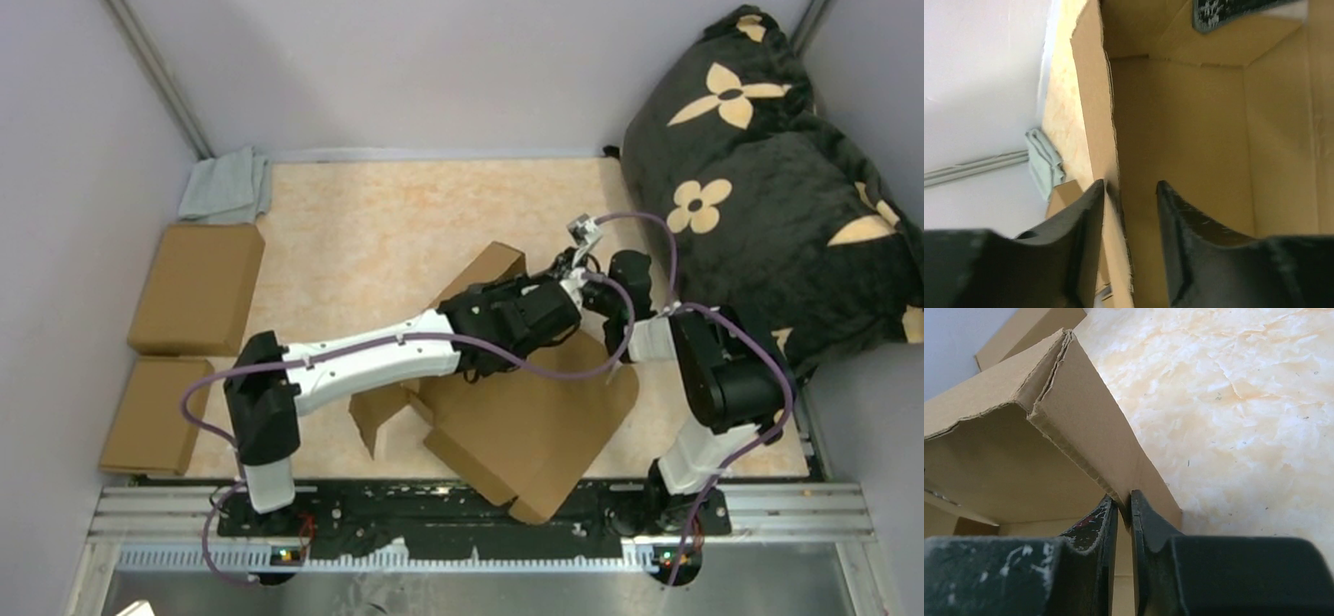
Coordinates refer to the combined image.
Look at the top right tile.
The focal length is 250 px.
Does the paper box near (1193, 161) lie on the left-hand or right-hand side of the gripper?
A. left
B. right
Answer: B
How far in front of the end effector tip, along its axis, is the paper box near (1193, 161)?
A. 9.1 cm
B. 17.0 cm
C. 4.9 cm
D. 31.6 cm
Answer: C
